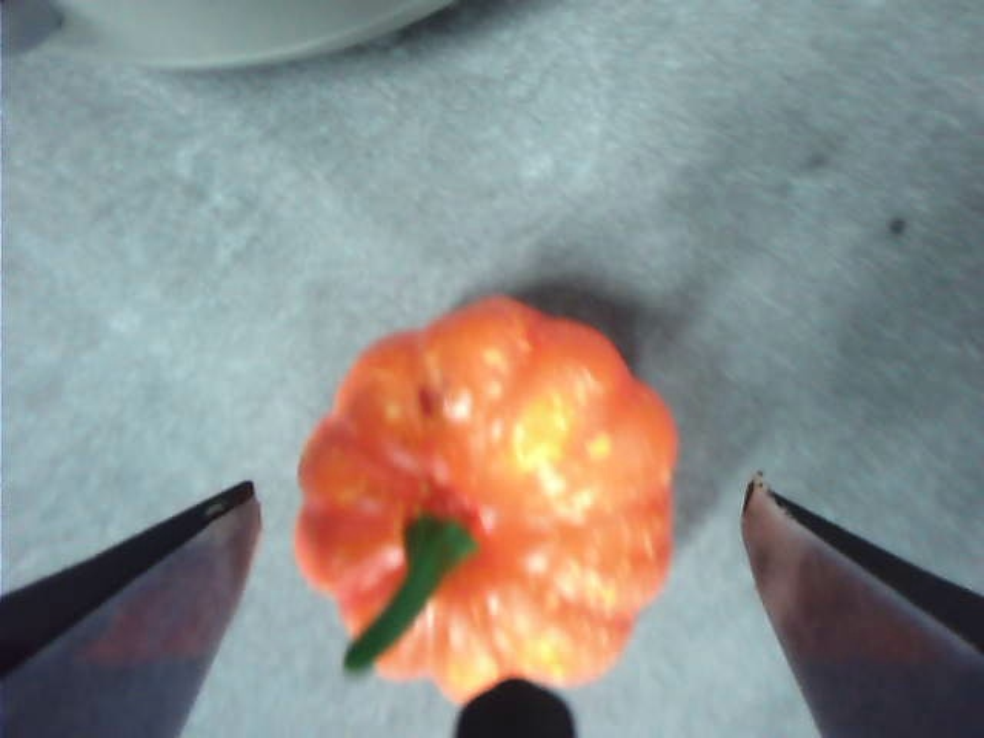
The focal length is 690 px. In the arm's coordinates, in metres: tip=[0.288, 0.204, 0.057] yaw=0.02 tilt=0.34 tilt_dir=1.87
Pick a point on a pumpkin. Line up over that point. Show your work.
Pumpkin: pixel (489, 492)
Going straight down, the gripper lands at: (503, 500)
Error right in the picture ≈ -0.002 m
Error up in the picture ≈ 0.002 m
Picture right, in the arm's axes = (cos(yaw), sin(yaw)) = (cos(0.02), sin(0.02)) = (1.000, 0.020)
Picture up, in the arm's axes = (-sin(yaw), cos(yaw)) = (-0.020, 1.000)
Move = error right × picture right + error up × picture up = -0.002 × (1.000, 0.020) + 0.002 × (-0.020, 1.000) = (-0.002, 0.002) m
Goal = tip + move = (0.288, 0.204) + (-0.002, 0.002) = (0.286, 0.206) m
Distance to move = √((-0.002)² + 0.002²) = 0.003 m
Already lined up (within 0.02 m)? 0.003 < 0.02, so yes
